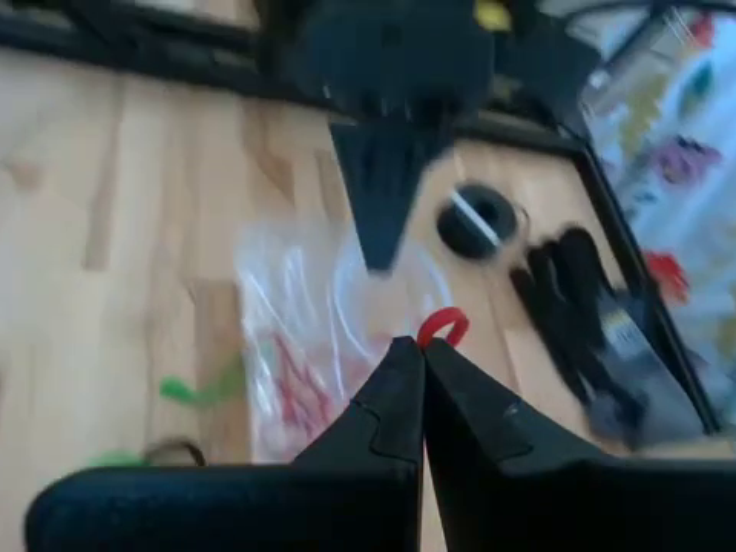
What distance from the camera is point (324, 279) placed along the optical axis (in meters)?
0.39

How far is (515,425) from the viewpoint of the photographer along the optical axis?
2.63 inches

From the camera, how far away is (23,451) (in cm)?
26.5

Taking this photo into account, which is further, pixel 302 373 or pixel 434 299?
pixel 434 299

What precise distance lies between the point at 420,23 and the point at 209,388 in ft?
0.83

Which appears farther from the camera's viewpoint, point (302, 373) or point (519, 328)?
point (519, 328)

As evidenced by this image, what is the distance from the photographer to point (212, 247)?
14.46 inches

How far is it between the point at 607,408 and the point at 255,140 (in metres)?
0.38

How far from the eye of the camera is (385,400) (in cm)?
7.4

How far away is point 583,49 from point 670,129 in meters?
1.36

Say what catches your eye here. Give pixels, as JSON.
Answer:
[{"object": "red band", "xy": [442, 325]}]

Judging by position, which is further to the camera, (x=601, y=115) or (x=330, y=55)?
(x=601, y=115)

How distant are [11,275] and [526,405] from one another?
0.34 metres

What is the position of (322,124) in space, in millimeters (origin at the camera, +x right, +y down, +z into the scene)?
(-43, -144, 474)

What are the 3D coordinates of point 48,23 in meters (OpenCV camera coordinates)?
(-0.252, -0.199, 0.392)

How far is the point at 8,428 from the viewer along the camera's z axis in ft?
0.88

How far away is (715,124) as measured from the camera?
121.6 centimetres

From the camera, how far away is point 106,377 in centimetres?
29.8
